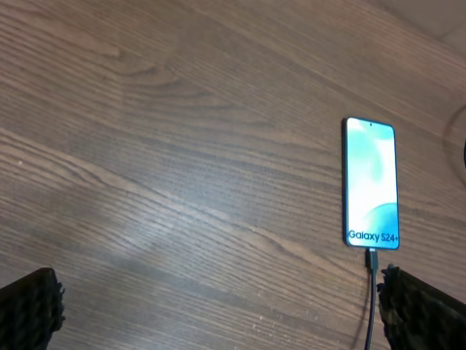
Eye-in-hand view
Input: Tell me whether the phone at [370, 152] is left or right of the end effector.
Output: Going by the photo, right.
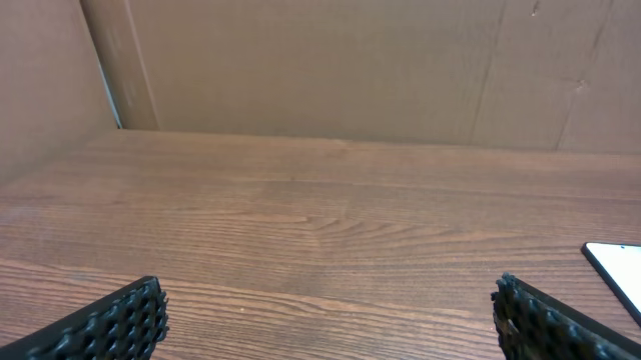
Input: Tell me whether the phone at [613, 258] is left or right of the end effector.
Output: Going by the photo, right.
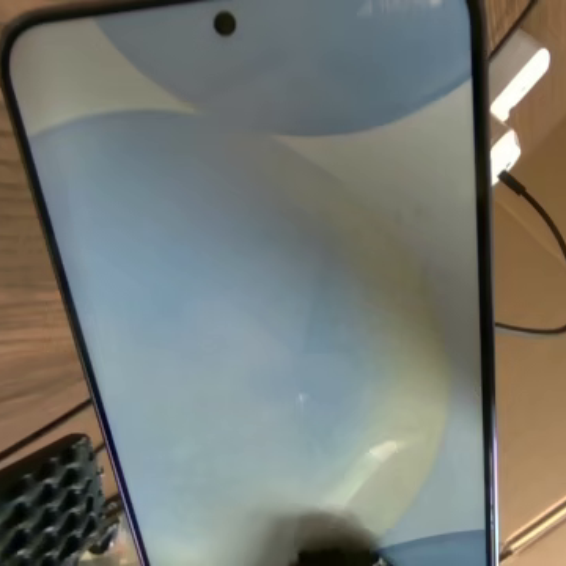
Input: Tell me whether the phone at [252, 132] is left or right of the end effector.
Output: Going by the photo, left.
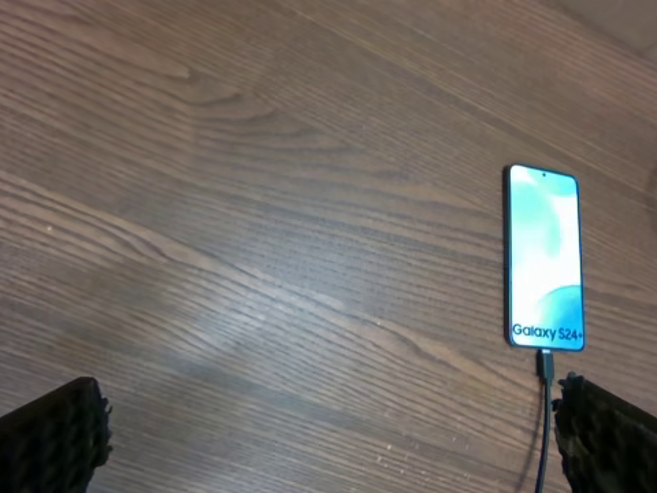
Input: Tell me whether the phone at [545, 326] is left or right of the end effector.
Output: Going by the photo, right.
